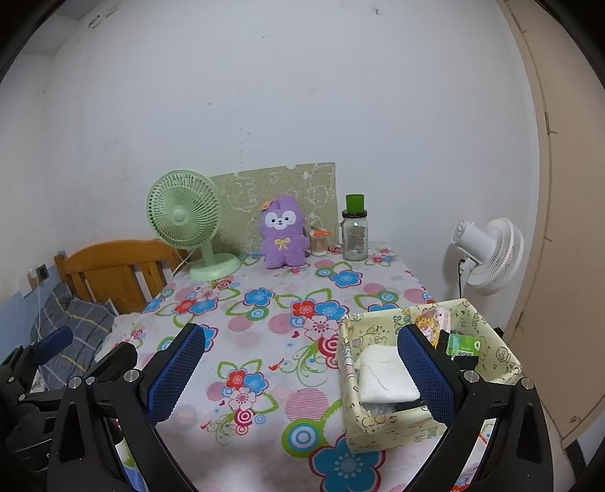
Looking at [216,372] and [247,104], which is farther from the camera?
[247,104]

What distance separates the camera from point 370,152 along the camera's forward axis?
2.226 feet

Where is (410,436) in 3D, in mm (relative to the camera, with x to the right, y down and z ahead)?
(112, 180, 166)

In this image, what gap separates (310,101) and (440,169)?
1.677 ft

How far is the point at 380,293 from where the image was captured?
0.497 m

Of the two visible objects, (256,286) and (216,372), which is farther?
(256,286)

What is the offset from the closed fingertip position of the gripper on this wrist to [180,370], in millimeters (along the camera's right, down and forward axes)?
(-51, 9, -51)

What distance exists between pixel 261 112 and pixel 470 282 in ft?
2.996

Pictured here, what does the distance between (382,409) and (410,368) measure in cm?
18.6

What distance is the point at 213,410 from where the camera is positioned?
0.862 feet

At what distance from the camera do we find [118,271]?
79.9cm

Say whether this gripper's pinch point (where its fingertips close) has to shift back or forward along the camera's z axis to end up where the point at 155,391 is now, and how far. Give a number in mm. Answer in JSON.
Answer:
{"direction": "back", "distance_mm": 70}

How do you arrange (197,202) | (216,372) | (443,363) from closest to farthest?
(443,363) → (216,372) → (197,202)

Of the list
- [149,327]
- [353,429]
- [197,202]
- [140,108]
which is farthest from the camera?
[140,108]

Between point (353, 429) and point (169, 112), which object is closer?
point (353, 429)

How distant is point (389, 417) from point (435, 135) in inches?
33.52

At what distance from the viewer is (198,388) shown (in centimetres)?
30.0

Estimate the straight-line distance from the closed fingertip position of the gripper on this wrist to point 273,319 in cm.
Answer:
34.1

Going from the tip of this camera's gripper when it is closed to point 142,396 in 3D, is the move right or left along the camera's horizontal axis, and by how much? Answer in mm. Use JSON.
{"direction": "left", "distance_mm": 55}

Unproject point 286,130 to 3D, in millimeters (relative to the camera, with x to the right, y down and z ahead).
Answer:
(-45, -406, 655)

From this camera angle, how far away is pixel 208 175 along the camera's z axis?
2.310 ft

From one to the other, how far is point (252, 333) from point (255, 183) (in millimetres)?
492

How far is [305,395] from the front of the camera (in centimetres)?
28.5

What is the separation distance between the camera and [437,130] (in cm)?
63.0

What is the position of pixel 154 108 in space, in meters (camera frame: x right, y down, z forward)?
(-0.533, -0.549, 0.591)

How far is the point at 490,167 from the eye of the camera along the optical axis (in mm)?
661

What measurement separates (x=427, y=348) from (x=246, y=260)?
717 millimetres
